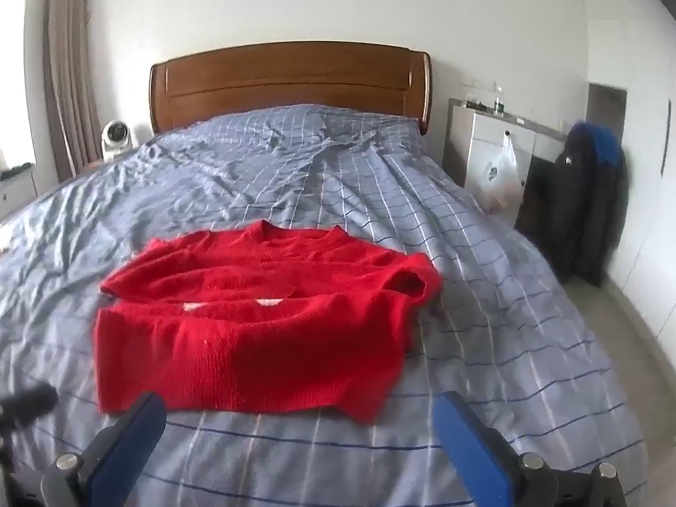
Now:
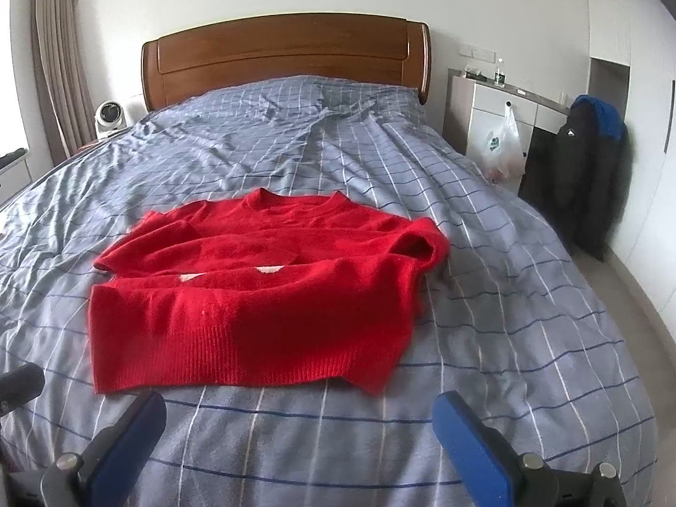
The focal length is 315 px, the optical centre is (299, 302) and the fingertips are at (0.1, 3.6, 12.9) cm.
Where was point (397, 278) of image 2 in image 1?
[390, 313]
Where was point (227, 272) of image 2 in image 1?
[229, 303]
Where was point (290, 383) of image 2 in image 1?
[286, 410]
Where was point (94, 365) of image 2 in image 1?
[98, 386]
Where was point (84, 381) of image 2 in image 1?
[88, 400]
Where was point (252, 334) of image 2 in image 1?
[251, 364]
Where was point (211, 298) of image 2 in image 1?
[213, 328]
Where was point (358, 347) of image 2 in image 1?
[351, 378]
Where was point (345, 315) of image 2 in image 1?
[339, 348]
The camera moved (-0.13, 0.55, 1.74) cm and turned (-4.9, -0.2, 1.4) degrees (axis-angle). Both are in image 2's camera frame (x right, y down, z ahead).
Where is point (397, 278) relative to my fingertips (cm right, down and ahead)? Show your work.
In image 1: (390, 313)
Lens distortion: small
Without the rotation = (390, 313) rotated by (4.9, 0.2, -1.4) degrees = (391, 284)
Disparity in x = 391 - 397 = -6 px, too small to triangulate
Estimated depth ~ 28.0 cm
Right of the camera ~ 9.0 cm
Down from the camera ~ -2.2 cm
Offset = (right, down, depth) - fingertips = (9.0, -2.2, 28.0) - (0.1, 3.6, 12.9) = (8.9, -5.8, 15.1) cm
Between the fingers? no
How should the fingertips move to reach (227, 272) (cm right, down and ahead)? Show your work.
In image 1: (229, 303)
Lens distortion: small
Without the rotation = (229, 303) rotated by (4.9, 0.2, -1.4) degrees = (230, 278)
Disparity in y = 278 - 272 = 6 px, too small to triangulate
Estimated depth ~ 30.9 cm
Right of the camera = (x - centre x) * depth / focal length = (227 - 299) * 30.9 / 315 = -7.1 cm
Down from the camera = (y - centre y) * depth / focal length = (272 - 302) * 30.9 / 315 = -2.9 cm
Offset = (right, down, depth) - fingertips = (-7.1, -2.9, 30.9) - (0.1, 3.6, 12.9) = (-7.2, -6.5, 18.0) cm
Between the fingers? no
